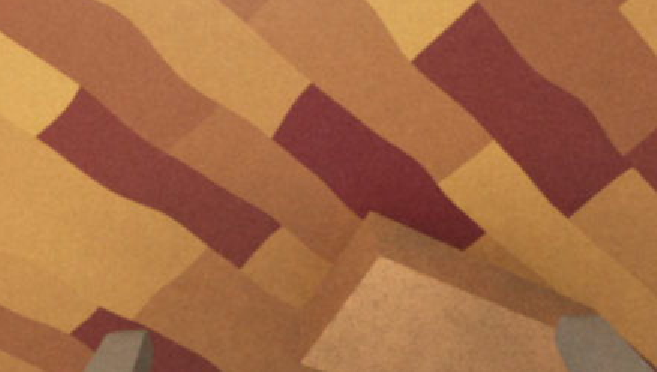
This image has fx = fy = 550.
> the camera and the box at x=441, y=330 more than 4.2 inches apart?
yes
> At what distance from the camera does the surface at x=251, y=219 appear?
Somewhere near 8.9 inches.
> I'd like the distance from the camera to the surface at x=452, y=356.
The camera is 8.9 inches from the surface at x=452, y=356.
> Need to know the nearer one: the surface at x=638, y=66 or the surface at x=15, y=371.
The surface at x=638, y=66 is nearer.
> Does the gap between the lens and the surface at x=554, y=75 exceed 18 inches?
no
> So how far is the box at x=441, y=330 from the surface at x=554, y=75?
Close to 4.1 inches.
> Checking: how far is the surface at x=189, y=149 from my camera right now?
It's about 8.2 inches away.
